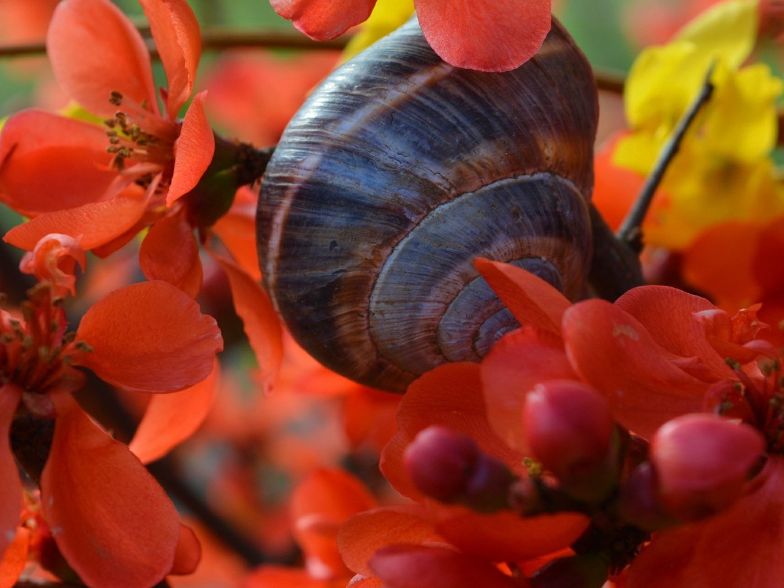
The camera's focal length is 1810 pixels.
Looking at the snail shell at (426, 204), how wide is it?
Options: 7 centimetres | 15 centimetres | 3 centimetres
3 centimetres
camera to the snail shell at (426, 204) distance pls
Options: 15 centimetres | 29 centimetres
15 centimetres
